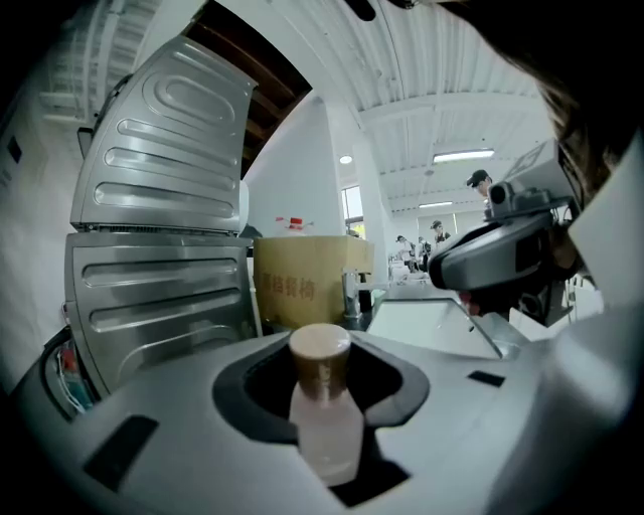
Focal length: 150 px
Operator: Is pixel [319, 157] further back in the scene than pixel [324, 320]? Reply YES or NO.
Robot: YES.
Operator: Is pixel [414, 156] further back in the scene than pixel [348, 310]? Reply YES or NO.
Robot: YES.
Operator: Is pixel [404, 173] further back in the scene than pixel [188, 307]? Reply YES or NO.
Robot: YES.
